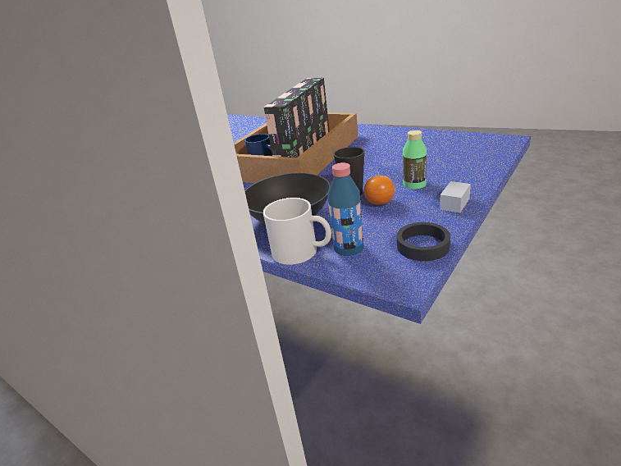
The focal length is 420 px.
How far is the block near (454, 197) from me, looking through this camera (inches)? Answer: The depth of the block near (454, 197) is 33.4 inches.
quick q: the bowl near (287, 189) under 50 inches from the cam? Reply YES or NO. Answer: YES
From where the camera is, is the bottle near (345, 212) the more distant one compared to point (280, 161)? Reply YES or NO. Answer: NO
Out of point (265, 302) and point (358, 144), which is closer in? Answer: Comparing point (265, 302) with point (358, 144), the nearer to the camera is point (265, 302).
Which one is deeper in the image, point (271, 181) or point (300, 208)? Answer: As for point (300, 208) and point (271, 181), the farther away is point (271, 181).
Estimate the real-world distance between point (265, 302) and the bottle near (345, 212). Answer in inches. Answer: Between point (265, 302) and the bottle near (345, 212), the distance is 18.0 inches.
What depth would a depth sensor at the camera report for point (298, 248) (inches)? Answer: In this image, the depth of point (298, 248) is roughly 30.0 inches.
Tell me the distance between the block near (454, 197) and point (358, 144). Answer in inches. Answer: The distance separating the block near (454, 197) and point (358, 144) is roughly 19.2 inches.
